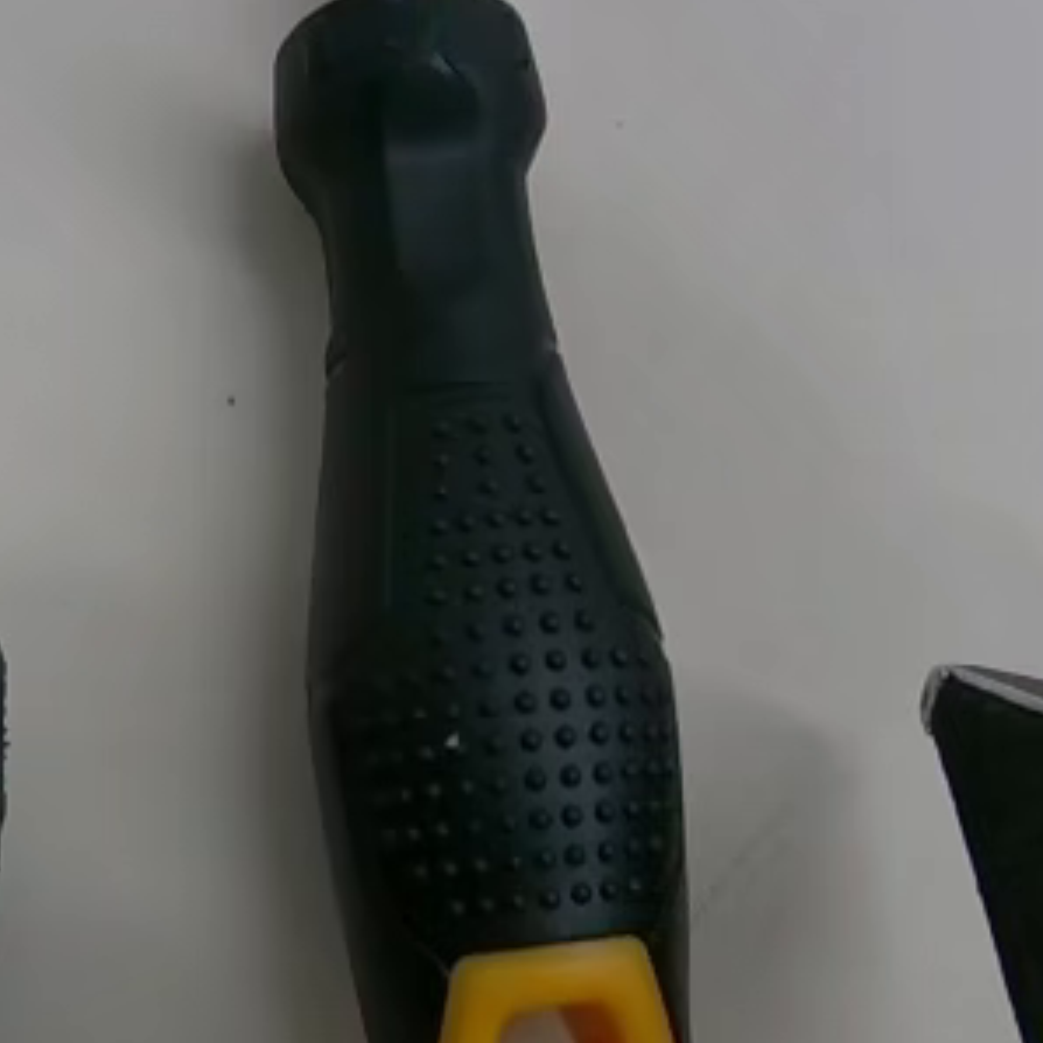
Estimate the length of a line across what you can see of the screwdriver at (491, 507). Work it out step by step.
True span ≈ 2.2 cm
Opposite edges: (320, 521), (609, 498)
Span in the image = √((609 − 320)² + (521 − 498)²) = 290 px
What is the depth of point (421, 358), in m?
0.104
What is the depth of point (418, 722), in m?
0.095
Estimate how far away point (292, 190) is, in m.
0.117
